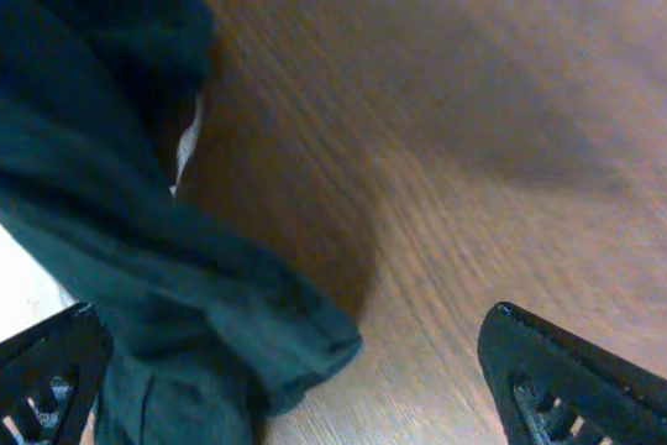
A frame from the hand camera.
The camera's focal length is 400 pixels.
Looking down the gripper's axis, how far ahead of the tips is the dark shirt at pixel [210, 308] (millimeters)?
77 millimeters
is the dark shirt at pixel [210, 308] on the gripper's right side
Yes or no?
No
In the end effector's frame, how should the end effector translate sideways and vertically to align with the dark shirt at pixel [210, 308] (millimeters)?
Left by 38 millimeters / down by 40 millimeters
